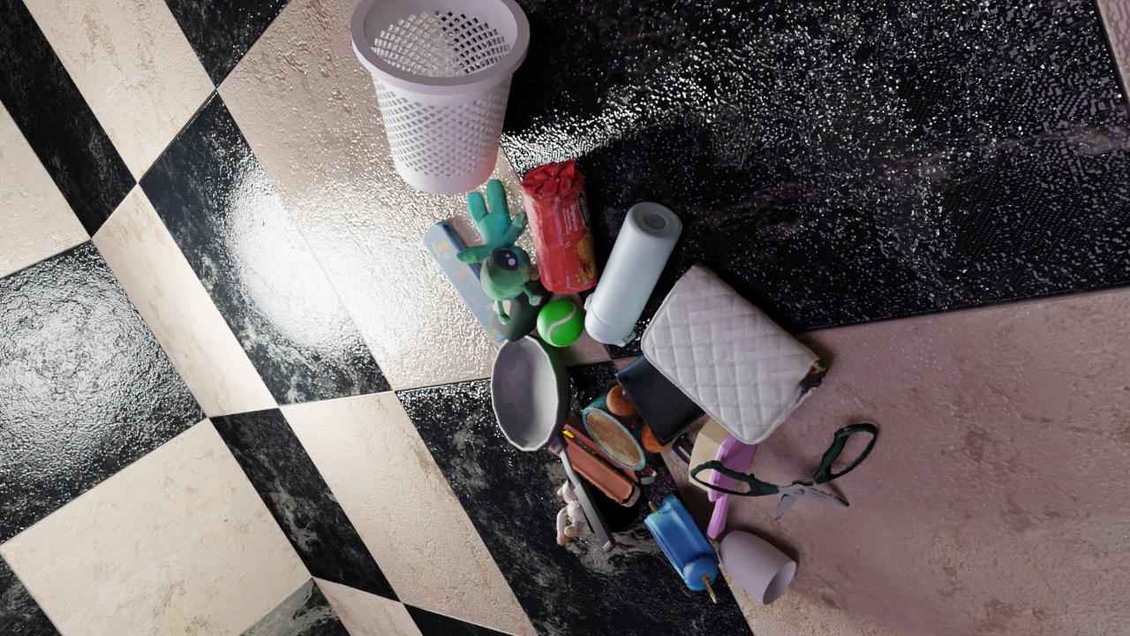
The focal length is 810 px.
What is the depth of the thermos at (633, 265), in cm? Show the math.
Edges: (661, 204), (598, 342)
True size across the view ≈ 18.5 cm
Size in pixels = √((661 - 598)² + (342 - 204)²) = 152 px
Depth = focal length × true size / size in pixels = 810 × 18.5 / 152 = 98.6 cm
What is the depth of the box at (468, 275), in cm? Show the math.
Edges: (429, 227), (505, 336)
True size across the view ≈ 20.5 cm
Size in pixels = √((505 - 429)² + (336 - 227)²) = 133 px
Depth = focal length × true size / size in pixels = 810 × 20.5 / 133 = 124.8 cm
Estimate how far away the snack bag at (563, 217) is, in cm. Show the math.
Edges: (548, 163), (574, 293)
True size across the view ≈ 16.8 cm
Size in pixels = √((574 - 548)² + (293 - 163)²) = 133 px
Depth = focal length × true size / size in pixels = 810 × 16.8 / 133 = 102.3 cm
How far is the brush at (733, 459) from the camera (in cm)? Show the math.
Edges: (736, 437), (708, 537)
True size across the view ≈ 13.4 cm
Size in pixels = √((736 - 708)² + (537 - 437)²) = 104 px
Depth = focal length × true size / size in pixels = 810 × 13.4 / 104 = 104.4 cm
